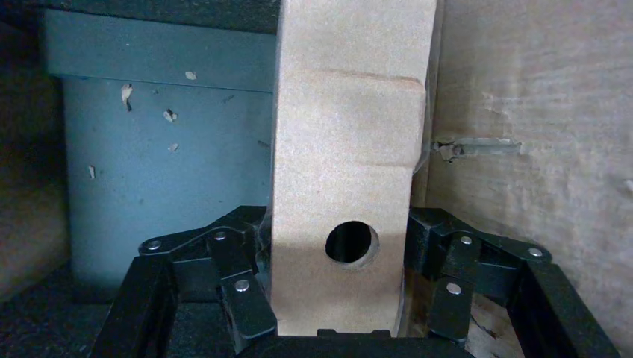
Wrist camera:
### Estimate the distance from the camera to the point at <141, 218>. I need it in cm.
26.0

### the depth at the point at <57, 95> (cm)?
23.3

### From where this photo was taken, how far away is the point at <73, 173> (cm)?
24.7

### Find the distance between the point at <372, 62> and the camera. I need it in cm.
11.3

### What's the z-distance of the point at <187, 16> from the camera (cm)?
20.9

